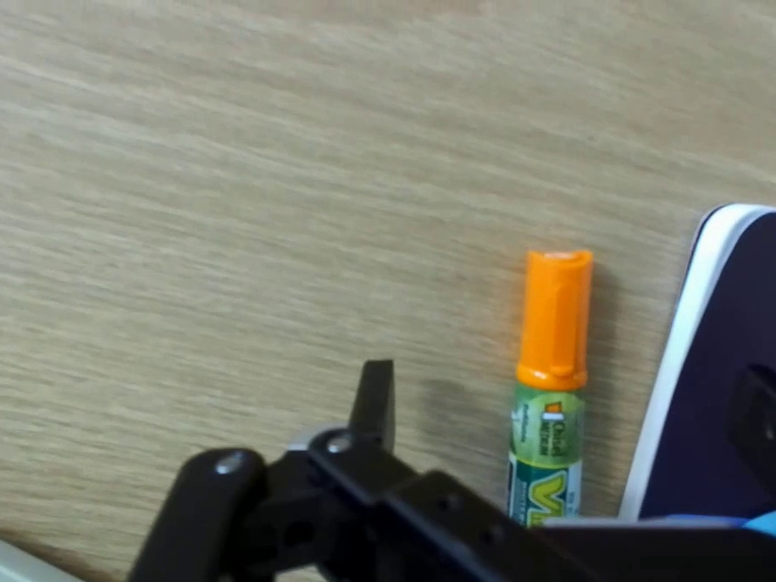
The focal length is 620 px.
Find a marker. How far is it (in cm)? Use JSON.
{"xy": [550, 407], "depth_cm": 16.6}
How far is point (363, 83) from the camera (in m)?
0.154
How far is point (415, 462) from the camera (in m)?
0.184
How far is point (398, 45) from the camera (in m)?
0.153
